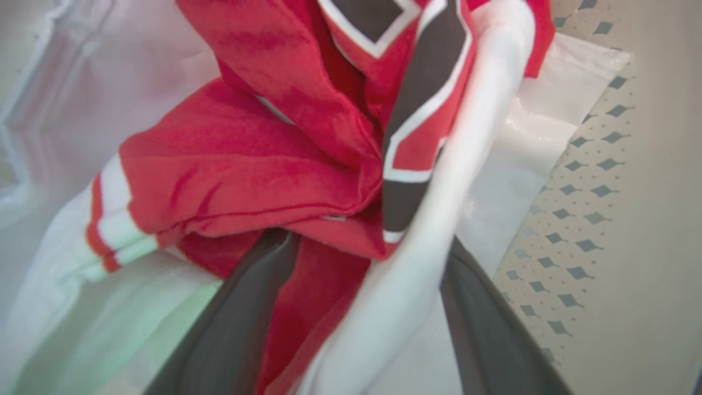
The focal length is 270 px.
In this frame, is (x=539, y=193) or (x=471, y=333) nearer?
(x=471, y=333)

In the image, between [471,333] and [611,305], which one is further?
[611,305]

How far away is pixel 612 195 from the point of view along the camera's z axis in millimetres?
115

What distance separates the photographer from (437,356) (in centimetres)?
15.1

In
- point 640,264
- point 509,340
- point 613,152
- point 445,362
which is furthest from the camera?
point 445,362

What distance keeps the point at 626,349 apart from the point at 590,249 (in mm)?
41

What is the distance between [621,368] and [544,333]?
0.103 feet

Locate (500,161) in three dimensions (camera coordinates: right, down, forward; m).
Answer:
(0.088, -0.016, 0.158)

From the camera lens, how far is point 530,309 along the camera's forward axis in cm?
13.1

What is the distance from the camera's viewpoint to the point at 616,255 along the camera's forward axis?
0.348 feet

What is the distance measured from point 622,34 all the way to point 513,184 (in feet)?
0.283

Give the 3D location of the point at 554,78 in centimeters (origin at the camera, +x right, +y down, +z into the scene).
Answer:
(11.0, -5.9, 14.1)

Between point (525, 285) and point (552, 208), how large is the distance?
4.3cm

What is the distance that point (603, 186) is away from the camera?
4.74 inches

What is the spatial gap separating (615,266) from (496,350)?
90 millimetres

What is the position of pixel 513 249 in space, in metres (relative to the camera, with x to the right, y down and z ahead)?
(0.094, 0.035, 0.154)

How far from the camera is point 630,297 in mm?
97

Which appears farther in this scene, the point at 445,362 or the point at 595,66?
the point at 445,362

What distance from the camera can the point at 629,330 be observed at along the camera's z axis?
0.305 feet

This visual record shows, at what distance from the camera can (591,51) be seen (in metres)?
0.127

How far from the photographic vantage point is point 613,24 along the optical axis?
0.113 meters

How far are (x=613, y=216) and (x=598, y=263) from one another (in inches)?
0.84

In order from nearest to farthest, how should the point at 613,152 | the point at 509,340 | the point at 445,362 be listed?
the point at 509,340
the point at 613,152
the point at 445,362
